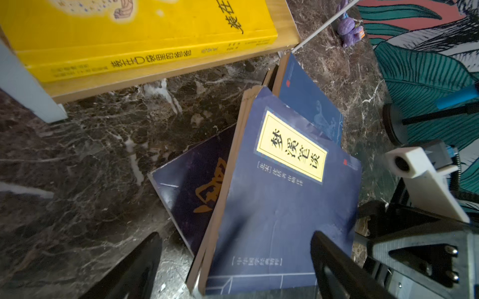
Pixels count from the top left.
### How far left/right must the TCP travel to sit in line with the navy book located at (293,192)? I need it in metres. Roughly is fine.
0.05 m right.

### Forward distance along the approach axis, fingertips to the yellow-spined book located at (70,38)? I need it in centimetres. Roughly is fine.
I'd say 5 cm.

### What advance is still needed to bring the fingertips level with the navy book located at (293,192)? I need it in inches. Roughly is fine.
2 in more.

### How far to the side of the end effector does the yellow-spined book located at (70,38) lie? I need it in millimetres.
For the yellow-spined book located at (70,38): 95 mm left.

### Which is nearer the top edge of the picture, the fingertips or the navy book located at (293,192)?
The navy book located at (293,192) is nearer the top of the picture than the fingertips.

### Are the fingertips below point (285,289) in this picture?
No.

